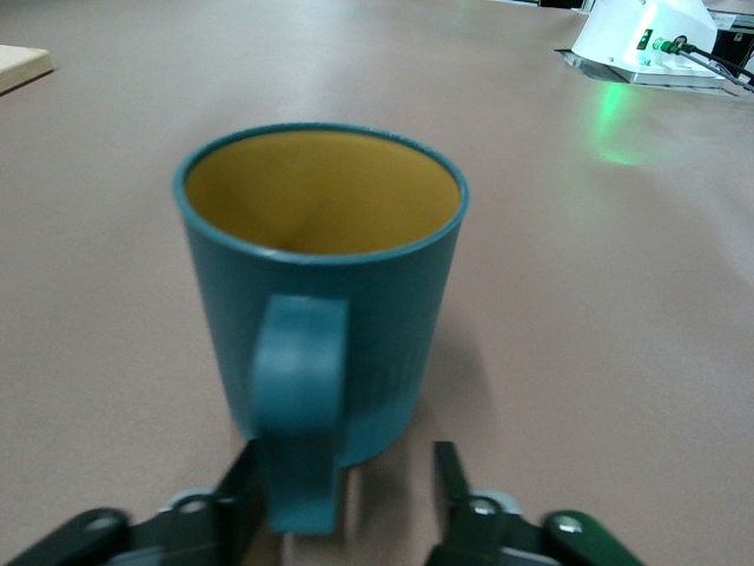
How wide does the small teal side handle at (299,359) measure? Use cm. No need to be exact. approx. 2 cm
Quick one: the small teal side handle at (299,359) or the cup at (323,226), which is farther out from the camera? the cup
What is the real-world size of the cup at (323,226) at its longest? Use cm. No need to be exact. approx. 11 cm
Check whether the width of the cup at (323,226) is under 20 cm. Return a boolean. true
